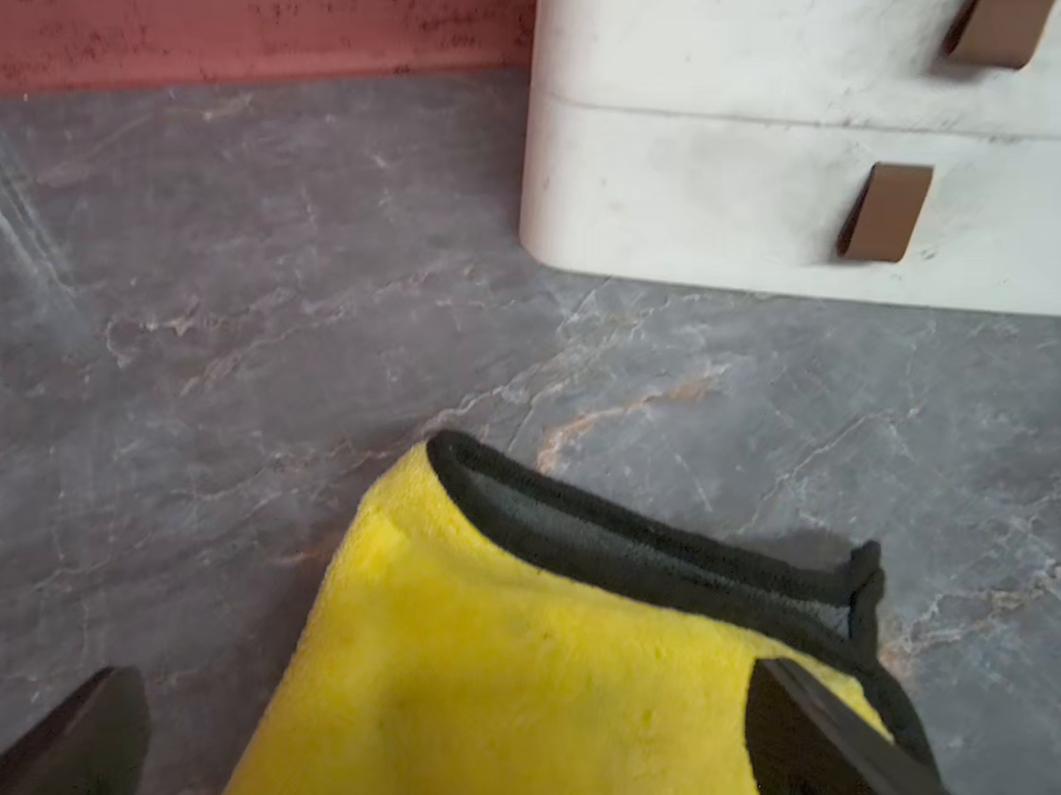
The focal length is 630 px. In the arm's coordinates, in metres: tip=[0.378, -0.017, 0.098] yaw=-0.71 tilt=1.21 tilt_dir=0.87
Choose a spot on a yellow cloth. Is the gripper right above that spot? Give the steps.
Yellow cloth: at (478, 702)
Spot straight below the gripper: (449, 779)
Offset right in the picture ≈ 0.008 m
Offset up in the picture ≈ 0.016 m
Picture right, in the arm's axes = (cos(yaw), sin(yaw)) = (cos(-0.71), sin(-0.71)) = (0.758, -0.652)
Picture up, in the arm's axes = (-sin(yaw), cos(yaw)) = (0.652, 0.758)
Move = offset right * picture right + offset up * picture up = 0.008 * (0.758, -0.652) + 0.016 * (0.652, 0.758) = (0.016, 0.007) m
Target = tip + move = (0.378, -0.017) + (0.016, 0.007) = (0.394, -0.010) m
Length of the move = sqrt(0.016^2 + 0.007^2) = 0.017 m
Lined up (within 0.02 m)? 0.017 < 0.02, so yes
